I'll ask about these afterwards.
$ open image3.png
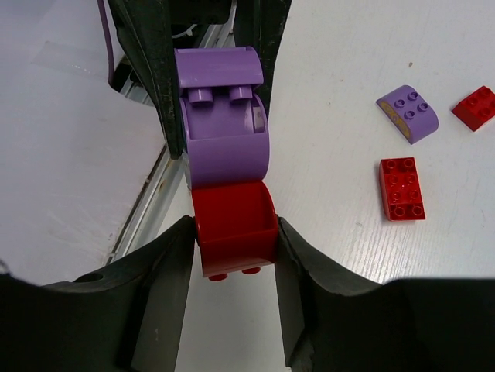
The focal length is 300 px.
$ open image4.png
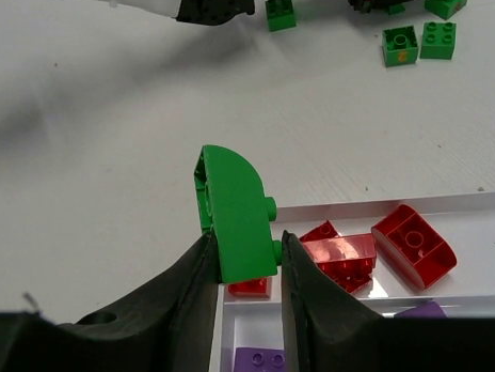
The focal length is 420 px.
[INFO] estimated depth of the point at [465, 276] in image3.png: 11.0 inches.
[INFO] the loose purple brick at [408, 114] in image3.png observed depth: 12.3 inches.
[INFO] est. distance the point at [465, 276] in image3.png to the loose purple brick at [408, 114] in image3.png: 6.6 inches.
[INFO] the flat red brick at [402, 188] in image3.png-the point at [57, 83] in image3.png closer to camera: The flat red brick at [402, 188] in image3.png.
